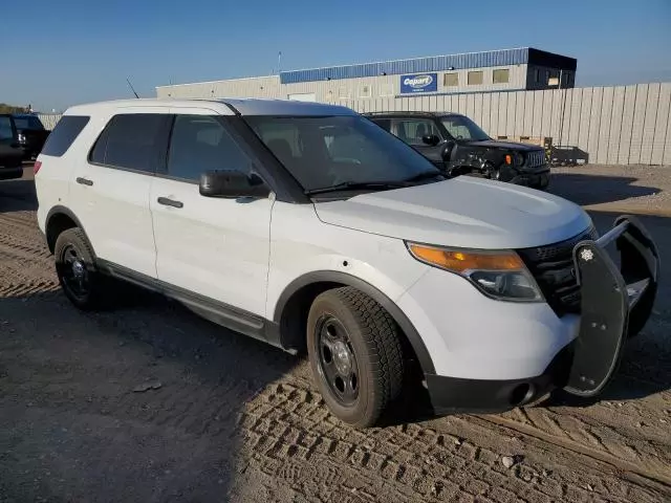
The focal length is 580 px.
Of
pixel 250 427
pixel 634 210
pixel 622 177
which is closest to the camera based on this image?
pixel 250 427

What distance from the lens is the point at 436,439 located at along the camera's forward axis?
3.22 m

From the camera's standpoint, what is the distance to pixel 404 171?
411 centimetres

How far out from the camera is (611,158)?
64.8 feet

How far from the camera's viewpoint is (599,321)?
2834 millimetres

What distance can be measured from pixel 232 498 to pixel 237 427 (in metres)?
0.64

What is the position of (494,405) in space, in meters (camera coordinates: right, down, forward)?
(0.80, 0.77, 2.90)

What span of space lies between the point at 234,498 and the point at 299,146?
223cm

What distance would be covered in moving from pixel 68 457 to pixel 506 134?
21.0 metres

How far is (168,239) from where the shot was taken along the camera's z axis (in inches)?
163

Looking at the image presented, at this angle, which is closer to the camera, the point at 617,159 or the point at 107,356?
the point at 107,356

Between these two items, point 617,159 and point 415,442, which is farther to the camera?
point 617,159

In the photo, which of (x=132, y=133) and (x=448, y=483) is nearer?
(x=448, y=483)

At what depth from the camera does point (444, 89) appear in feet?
136

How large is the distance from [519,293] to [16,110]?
5603 centimetres

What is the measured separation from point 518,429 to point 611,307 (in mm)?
937

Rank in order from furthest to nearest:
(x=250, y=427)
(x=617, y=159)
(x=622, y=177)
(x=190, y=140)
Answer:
(x=617, y=159) → (x=622, y=177) → (x=190, y=140) → (x=250, y=427)

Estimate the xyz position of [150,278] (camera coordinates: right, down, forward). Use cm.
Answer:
(-143, 21, 445)

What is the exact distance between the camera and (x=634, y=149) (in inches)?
760

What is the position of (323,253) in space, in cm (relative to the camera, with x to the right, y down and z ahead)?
(-7, 1, 317)

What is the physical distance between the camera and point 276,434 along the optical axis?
130 inches

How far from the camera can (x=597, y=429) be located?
3.25 metres

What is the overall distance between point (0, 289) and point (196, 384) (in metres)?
3.29
